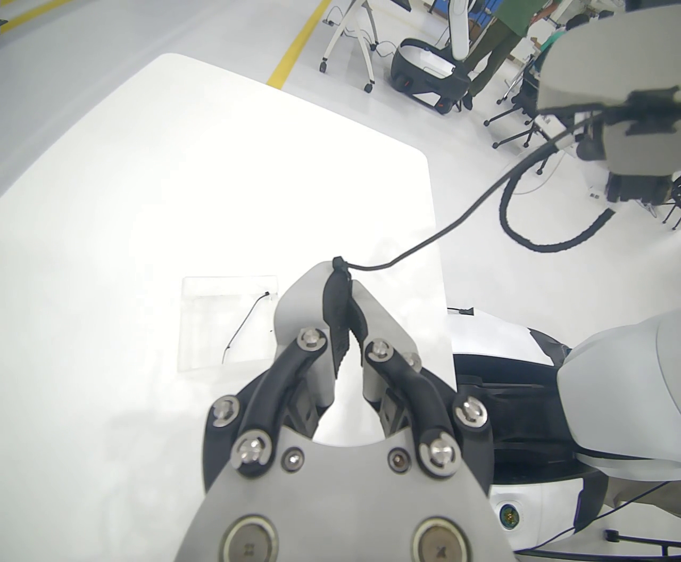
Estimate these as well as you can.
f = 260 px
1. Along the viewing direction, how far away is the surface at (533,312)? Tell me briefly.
I'd estimate 157 cm.
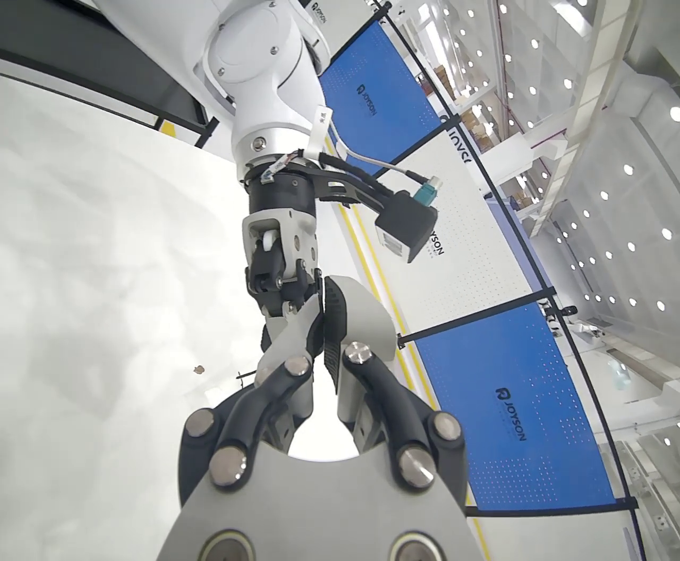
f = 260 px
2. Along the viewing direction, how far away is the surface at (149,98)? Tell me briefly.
I'd estimate 62 cm.
